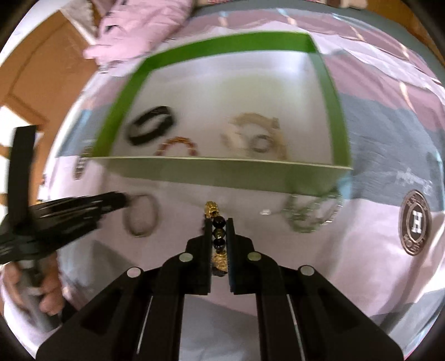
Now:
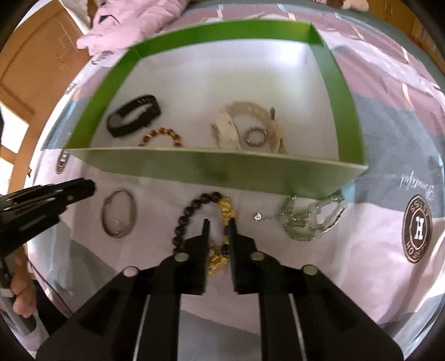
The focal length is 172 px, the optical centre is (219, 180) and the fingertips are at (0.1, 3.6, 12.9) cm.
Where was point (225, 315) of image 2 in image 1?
[236, 301]
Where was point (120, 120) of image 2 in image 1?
[137, 130]
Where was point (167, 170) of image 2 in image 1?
[184, 174]
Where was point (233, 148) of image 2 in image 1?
[240, 155]
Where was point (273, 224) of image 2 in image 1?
[278, 218]
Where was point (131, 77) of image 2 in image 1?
[146, 89]
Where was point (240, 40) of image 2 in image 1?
[245, 53]
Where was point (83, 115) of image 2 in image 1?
[102, 125]
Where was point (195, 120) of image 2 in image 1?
[208, 129]
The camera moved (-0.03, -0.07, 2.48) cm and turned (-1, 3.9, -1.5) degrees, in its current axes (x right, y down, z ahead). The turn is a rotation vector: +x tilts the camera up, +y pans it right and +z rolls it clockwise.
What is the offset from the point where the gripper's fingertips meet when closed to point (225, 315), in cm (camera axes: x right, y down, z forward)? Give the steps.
Same point in image 1: (236, 301)
Lens distortion: too large to triangulate
Estimated depth ≈ 11.7 cm
Right of the camera ≈ 0.5 cm
Down from the camera ≈ 12.0 cm
From the fingertips = (right, down, depth) − fingertips = (0.5, 12.0, 11.7) − (0.1, 3.6, 12.9) = (0.4, 8.4, -1.2) cm
Between the fingers? no
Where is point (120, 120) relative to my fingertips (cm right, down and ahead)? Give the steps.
Same point in image 1: (137, 130)
Lens distortion: too large to triangulate
Estimated depth ≈ 20.4 cm
Right of the camera ≈ -14.3 cm
Down from the camera ≈ -8.6 cm
From the fingertips = (right, down, depth) − fingertips = (-14.3, -8.6, 20.4) − (0.1, 3.6, 12.9) = (-14.4, -12.2, 7.5) cm
Between the fingers? no
